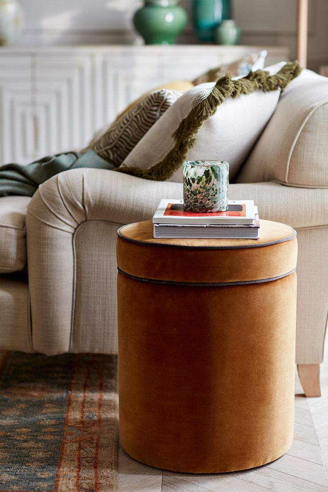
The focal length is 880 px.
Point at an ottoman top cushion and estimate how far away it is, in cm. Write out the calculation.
Pixel: (207, 256)
Edge pixels: (117, 256), (295, 256)
Span in the image = 295 - 117 = 178 px
Physical span ≈ 34.7 cm
Distance = focal length × physical span / span in the image = 880 × 34.7 / 178 = 171.6 cm
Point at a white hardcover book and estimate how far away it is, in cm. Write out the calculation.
Pixel: (208, 231)
Edge pixels: (153, 231), (258, 230)
Span in the image = √((258 - 153)² + (231 - 230)²) = 105 px
Physical span ≈ 20.8 cm
Distance = focal length × physical span / span in the image = 880 × 20.8 / 105 = 174.3 cm
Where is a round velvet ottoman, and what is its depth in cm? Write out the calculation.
Pixel: (205, 348)
Edge pixels: (205, 472), (207, 240)
Span in the image = √((207 - 205)² + (472 - 240)²) = 232 px
Physical span ≈ 46.2 cm
Distance = focal length × physical span / span in the image = 880 × 46.2 / 232 = 175.2 cm
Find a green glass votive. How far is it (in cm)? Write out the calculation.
Pixel: (205, 186)
Edge pixels: (205, 212), (206, 160)
Span in the image = √((206 - 205)² + (212 - 160)²) = 52 px
Physical span ≈ 10.6 cm
Distance = focal length × physical span / span in the image = 880 × 10.6 / 52 = 179.4 cm
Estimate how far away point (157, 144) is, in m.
2.120
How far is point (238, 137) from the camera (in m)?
2.131
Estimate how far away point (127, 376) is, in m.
1.822
